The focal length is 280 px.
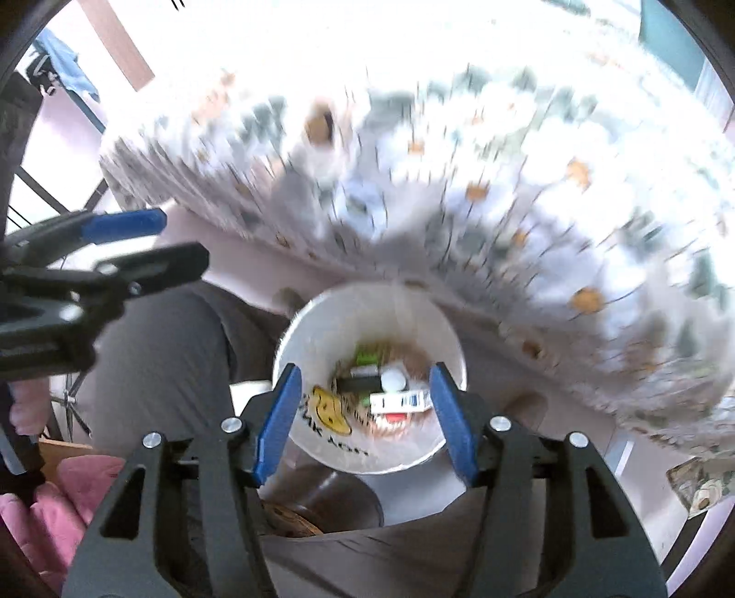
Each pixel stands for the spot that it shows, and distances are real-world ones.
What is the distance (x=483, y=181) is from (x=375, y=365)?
0.48 meters

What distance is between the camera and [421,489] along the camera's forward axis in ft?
1.66

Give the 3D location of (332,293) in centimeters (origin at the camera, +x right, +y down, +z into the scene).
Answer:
(-4.3, -1.1, 38.3)

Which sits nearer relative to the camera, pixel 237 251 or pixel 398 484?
pixel 398 484

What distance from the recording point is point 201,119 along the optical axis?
0.24 metres

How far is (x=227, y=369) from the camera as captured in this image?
30.8cm

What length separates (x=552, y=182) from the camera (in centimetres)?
12.7

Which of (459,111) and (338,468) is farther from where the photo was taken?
(338,468)

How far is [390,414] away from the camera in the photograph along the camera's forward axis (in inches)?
21.30

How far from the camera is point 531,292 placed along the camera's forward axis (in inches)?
6.66

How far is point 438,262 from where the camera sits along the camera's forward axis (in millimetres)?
203

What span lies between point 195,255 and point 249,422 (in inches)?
3.00

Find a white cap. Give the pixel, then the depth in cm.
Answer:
(394,380), 53.6 cm

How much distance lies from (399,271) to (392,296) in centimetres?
14.7

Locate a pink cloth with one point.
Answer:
[60,502]

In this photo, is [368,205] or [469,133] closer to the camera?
[469,133]

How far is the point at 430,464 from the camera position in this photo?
0.53 metres

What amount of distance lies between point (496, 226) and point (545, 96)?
113 millimetres

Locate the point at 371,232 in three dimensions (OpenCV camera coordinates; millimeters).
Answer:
(5, -54, 216)
